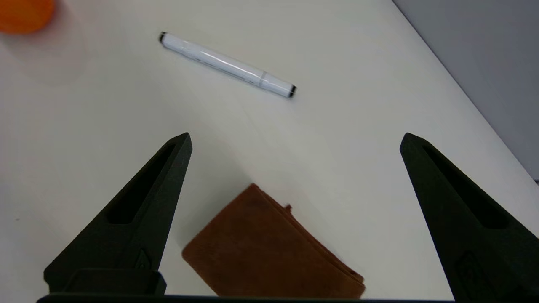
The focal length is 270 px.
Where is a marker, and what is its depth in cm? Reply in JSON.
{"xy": [227, 65], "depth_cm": 30.0}
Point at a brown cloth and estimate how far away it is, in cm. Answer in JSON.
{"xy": [269, 256], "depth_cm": 25.2}
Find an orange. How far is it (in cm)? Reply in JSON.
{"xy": [22, 14], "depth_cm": 26.4}
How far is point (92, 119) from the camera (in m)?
0.290
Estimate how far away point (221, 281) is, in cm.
24.3
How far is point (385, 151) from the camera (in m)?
0.311
